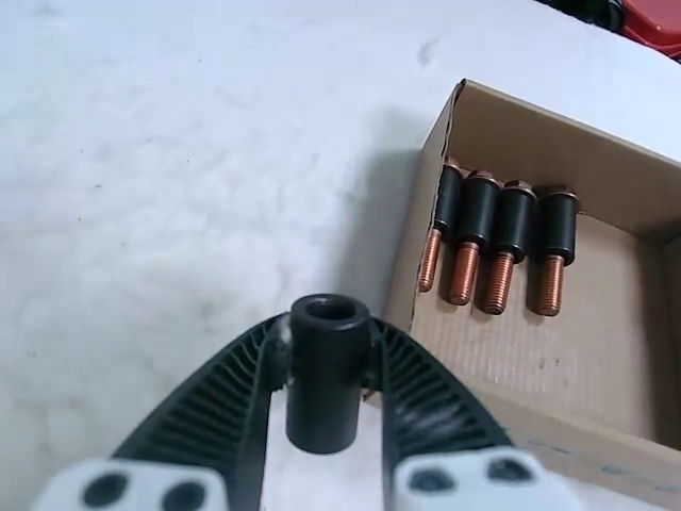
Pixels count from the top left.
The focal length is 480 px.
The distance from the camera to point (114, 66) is 247 millimetres.
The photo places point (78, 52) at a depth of 246 millimetres.
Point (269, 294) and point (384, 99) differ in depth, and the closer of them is point (269, 294).
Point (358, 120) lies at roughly 270 millimetres from the camera.
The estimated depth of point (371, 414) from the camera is 202 millimetres.
